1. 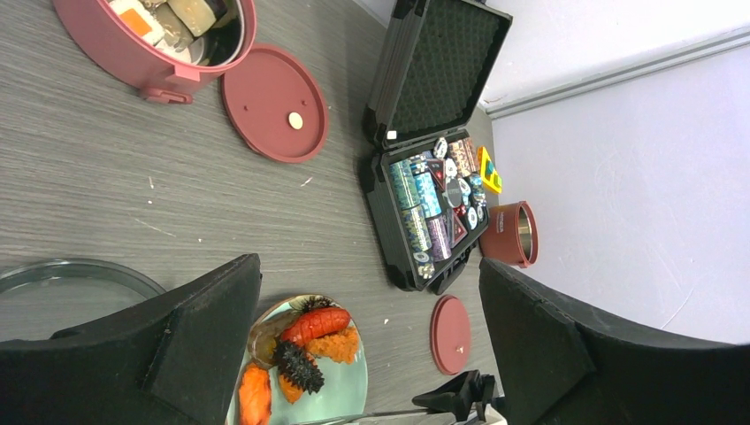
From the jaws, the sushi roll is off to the left as seen in the photo.
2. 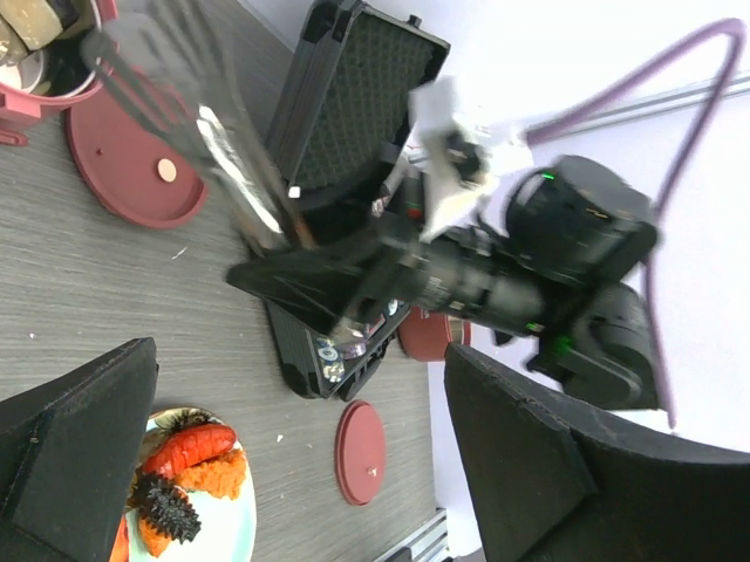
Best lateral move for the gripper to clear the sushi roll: right.
